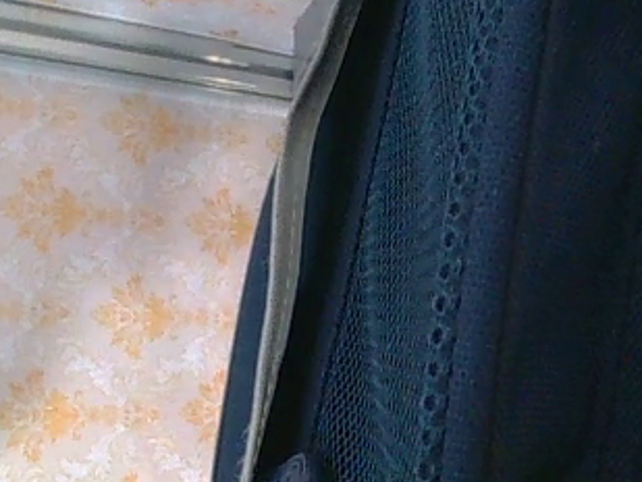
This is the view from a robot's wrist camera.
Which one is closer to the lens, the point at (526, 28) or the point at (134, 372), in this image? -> the point at (526, 28)
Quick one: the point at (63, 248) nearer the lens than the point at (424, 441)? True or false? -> false
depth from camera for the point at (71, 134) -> about 0.622 metres
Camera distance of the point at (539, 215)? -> about 0.091 metres
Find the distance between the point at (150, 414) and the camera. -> about 0.600 metres
